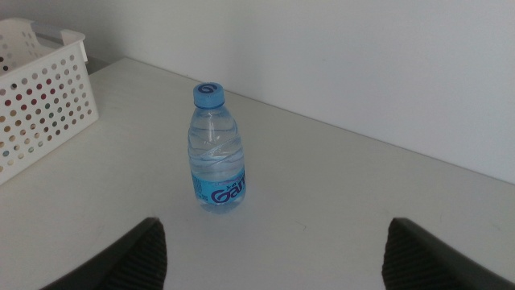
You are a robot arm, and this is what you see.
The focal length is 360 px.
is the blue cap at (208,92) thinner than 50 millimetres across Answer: Yes.
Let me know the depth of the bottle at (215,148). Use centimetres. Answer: 38.9
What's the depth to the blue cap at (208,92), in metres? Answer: 0.371
